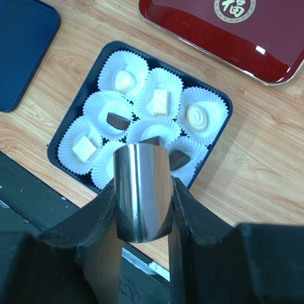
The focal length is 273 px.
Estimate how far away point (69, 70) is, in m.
0.422
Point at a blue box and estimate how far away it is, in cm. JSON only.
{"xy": [70, 117], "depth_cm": 36.3}
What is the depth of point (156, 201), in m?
0.107
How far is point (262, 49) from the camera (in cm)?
36.5
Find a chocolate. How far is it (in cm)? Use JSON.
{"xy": [160, 102], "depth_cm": 37.2}
